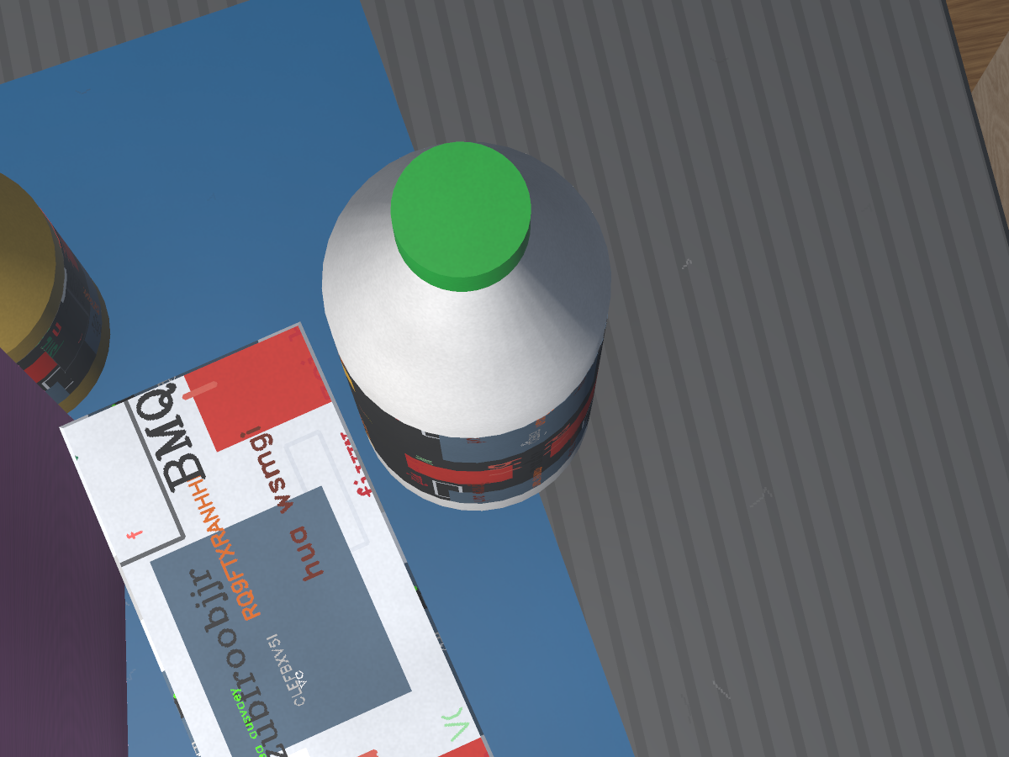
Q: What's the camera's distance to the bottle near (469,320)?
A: As far as I can tell, the bottle near (469,320) is 52.2 cm from the camera.
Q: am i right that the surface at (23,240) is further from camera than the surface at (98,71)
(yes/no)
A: no
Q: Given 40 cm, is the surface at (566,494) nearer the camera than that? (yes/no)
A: no
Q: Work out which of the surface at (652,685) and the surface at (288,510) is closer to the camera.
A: The nearer to the camera, of the surface at (652,685) and the surface at (288,510), is the surface at (288,510).
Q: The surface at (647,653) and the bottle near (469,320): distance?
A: The bottle near (469,320) lies at a distance from the surface at (647,653) of about 19.4 cm.
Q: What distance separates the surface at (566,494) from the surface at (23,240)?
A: From the surface at (566,494) to the surface at (23,240) it is 18.1 cm.
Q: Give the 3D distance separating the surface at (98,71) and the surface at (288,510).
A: The actual distance between the surface at (98,71) and the surface at (288,510) is close to 27.9 cm.
